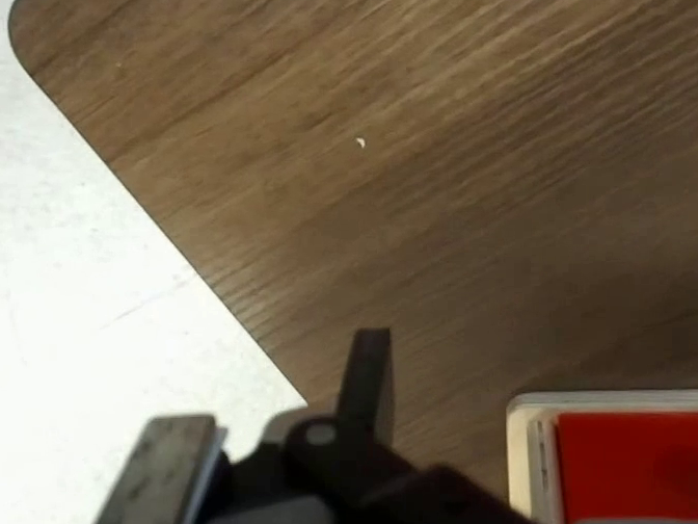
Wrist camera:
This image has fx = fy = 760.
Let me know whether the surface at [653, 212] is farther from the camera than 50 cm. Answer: no
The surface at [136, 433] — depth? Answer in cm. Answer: About 125.4 cm from the camera.
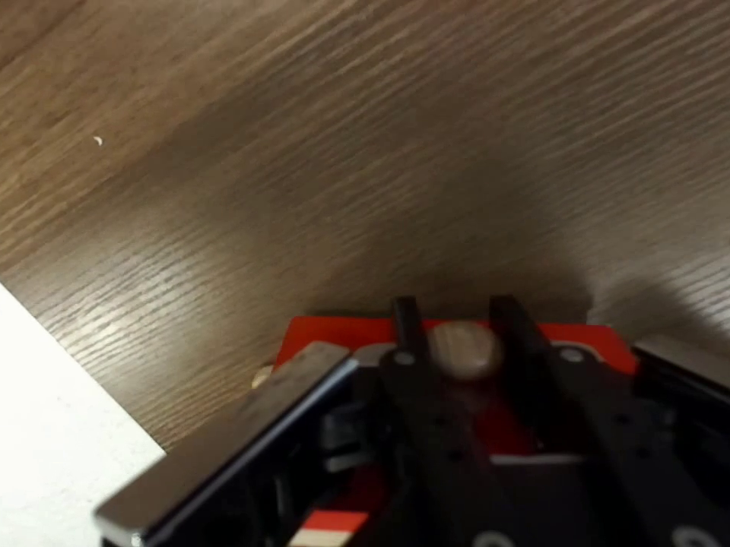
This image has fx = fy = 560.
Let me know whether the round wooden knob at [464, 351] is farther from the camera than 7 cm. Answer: yes
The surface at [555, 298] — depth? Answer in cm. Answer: About 20.0 cm from the camera.
